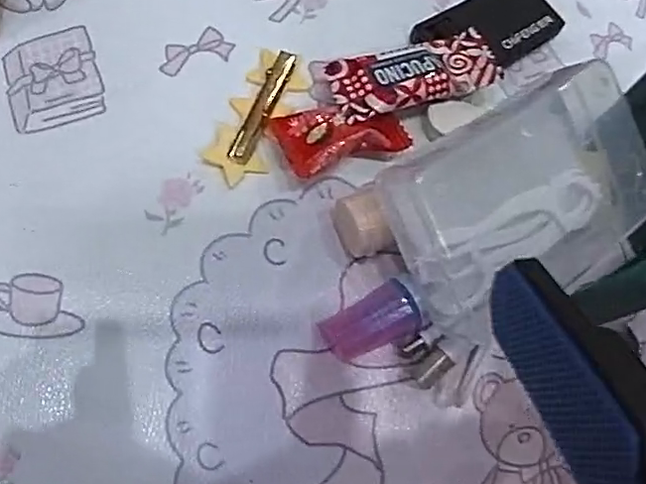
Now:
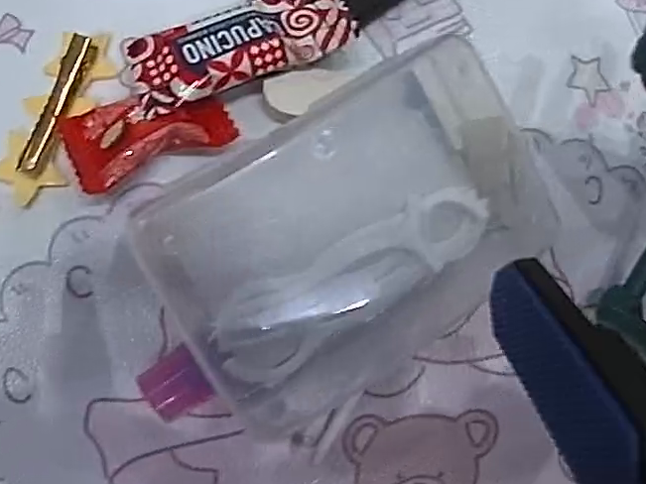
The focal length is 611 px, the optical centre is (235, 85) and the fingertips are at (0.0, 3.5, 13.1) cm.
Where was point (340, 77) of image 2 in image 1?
[483, 109]
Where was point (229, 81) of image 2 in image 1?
[409, 102]
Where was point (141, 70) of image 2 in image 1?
[338, 86]
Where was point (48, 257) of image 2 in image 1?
[248, 230]
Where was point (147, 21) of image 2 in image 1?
[327, 50]
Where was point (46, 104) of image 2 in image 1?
[253, 104]
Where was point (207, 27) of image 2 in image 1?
[392, 58]
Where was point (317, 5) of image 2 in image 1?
[469, 52]
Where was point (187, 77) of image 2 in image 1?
[379, 94]
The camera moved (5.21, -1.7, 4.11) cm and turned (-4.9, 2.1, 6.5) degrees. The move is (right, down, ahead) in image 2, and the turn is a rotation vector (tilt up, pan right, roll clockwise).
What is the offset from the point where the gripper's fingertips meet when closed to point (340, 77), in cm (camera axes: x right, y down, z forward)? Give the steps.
Match in image 1: (483, 109)
Lens distortion: too large to triangulate
Estimated depth ≈ 17.4 cm
Right of the camera = (x - centre x) * depth / focal length = (340 - 235) * 17.4 / 611 = 3.0 cm
Down from the camera = (y - centre y) * depth / focal length = (77 - 85) * 17.4 / 611 = -0.2 cm
From the fingertips = (right, down, depth) - fingertips = (3.0, -0.2, 17.4) - (0.0, 3.5, 13.1) = (3.0, -3.7, 4.3) cm
If I closed now, would that point be between the fingertips? no
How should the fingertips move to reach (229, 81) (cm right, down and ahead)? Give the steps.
Match in image 1: (409, 102)
Lens distortion: small
With the camera's turn undone = (409, 102) rotated by (4.9, -2.1, -6.5) degrees = (383, 31)
Disparity in x = 383 - 229 = 154 px
Pixels from centre = 383 - 235 = 148 px
Depth = (focal length * move right - pixels from centre * move ahead) / disparity = (611 * 5.21 - 148 * 4.11) / 154 = (3183.31 - 608.28) / 154 = 2575.03 / 154 = 16.7 cm
Right of the camera = (x - centre x) * depth / focal length = (229 - 235) * 16.7 / 611 = -0.2 cm
Down from the camera = (y - centre y) * depth / focal length = (81 - 85) * 16.7 / 611 = -0.1 cm
From the fingertips = (right, down, depth) - fingertips = (-0.2, -0.1, 16.7) - (0.0, 3.5, 13.1) = (-0.2, -3.6, 3.6) cm
If I closed now, would that point be between the fingertips? no
